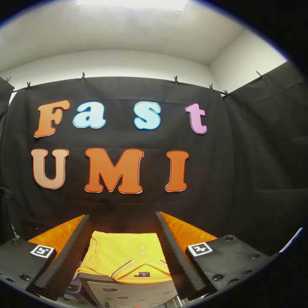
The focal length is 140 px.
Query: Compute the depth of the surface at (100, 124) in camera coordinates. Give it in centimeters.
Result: 97.8 cm
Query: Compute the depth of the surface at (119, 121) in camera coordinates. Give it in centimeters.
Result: 101.9 cm
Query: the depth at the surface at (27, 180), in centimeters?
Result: 74.6 cm
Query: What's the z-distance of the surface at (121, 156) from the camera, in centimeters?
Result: 94.0 cm
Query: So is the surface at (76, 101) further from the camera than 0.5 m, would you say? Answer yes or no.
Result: yes
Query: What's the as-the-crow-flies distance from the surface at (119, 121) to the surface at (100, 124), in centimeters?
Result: 14.5 cm
